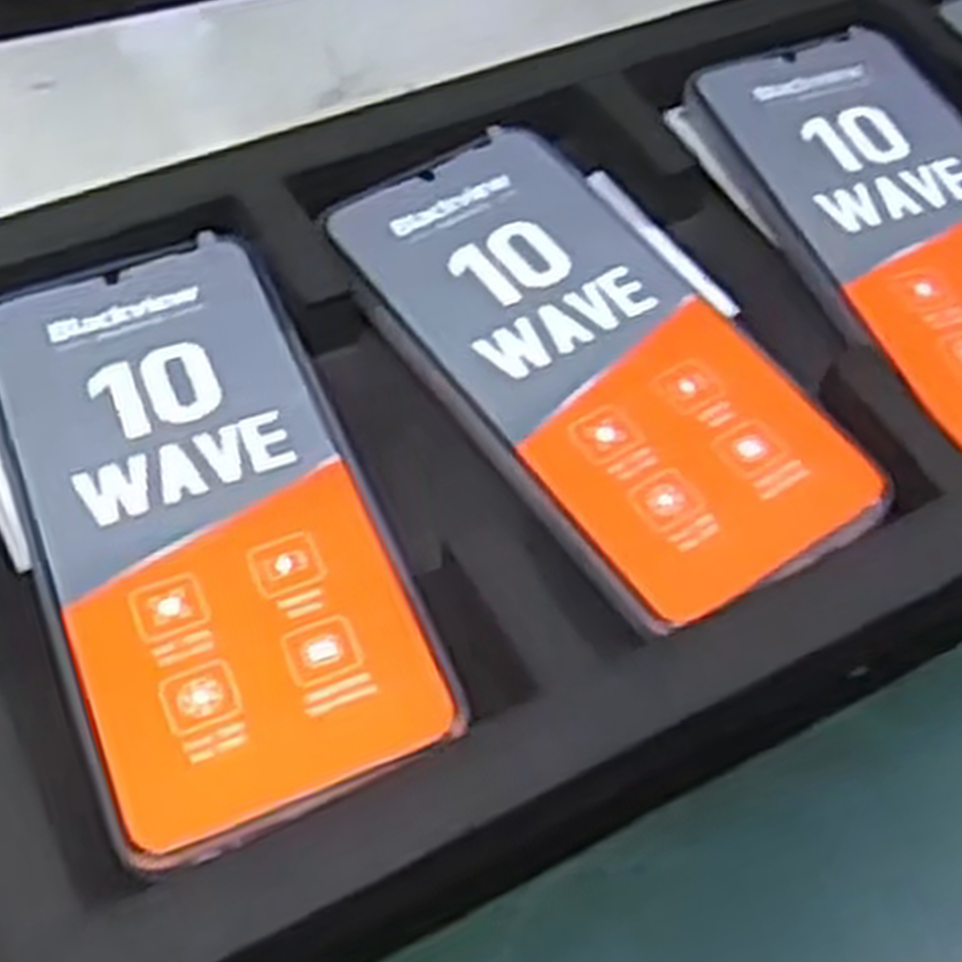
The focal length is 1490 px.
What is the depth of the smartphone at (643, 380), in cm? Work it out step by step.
Opposite edges: (428, 165), (783, 574)
Actual size parallel to the image plane ≈ 14.9 cm
Apparent size = √((783 − 428)² + (574 − 165)²) = 542 px
Distance from the camera = focal length × actual size ÷ apparent size = 1490 × 14.9 ÷ 542 = 41.0 cm
